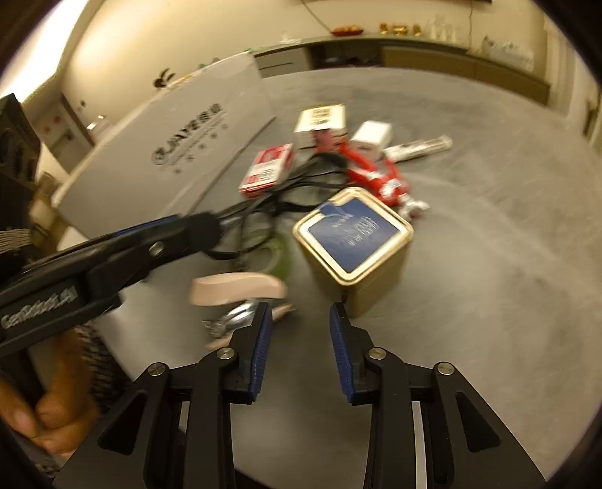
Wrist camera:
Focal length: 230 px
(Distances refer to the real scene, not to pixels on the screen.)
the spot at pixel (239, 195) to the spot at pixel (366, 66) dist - 1534 mm.
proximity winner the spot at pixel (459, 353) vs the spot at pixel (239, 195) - The spot at pixel (459, 353).
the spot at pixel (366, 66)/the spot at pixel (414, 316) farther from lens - The spot at pixel (366, 66).
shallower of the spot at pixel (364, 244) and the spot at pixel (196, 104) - The spot at pixel (364, 244).
